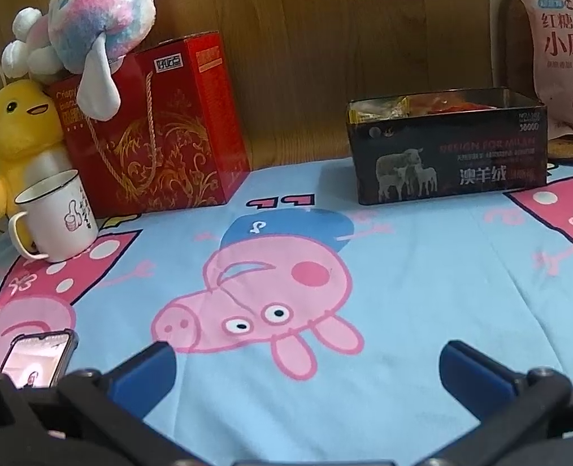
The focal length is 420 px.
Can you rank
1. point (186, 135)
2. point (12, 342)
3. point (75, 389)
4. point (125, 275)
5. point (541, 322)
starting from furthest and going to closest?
point (186, 135)
point (125, 275)
point (12, 342)
point (541, 322)
point (75, 389)

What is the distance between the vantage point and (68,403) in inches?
3.10

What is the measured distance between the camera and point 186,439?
21.6 cm

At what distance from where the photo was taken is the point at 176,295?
13.36 inches

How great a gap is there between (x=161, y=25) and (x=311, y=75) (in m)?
0.217

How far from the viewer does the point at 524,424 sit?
0.065 metres

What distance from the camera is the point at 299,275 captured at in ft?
1.082

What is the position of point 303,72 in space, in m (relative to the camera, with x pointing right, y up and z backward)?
(0.020, 0.211, -0.525)

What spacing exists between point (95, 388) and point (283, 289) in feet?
0.779

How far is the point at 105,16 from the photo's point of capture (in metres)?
0.382

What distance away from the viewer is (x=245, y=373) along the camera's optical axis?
25.2 cm

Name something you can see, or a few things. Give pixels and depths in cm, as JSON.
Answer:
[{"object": "phone", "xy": [37, 360], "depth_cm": 28.1}, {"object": "white mug", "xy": [57, 216], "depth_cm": 42.3}, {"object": "black tin box", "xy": [448, 151], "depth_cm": 36.9}, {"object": "pink plush", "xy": [98, 16], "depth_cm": 37.8}, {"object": "yellow plush", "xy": [13, 137], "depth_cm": 43.5}, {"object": "red gift box", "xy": [166, 125], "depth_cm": 44.9}]

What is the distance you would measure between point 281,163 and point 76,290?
0.319 metres

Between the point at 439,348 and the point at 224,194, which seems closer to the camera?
the point at 439,348

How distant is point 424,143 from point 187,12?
0.358 meters

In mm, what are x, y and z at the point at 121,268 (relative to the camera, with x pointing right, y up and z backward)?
(-165, -34, -397)

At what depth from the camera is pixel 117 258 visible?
1.371ft

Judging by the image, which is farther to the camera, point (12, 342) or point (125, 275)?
point (125, 275)
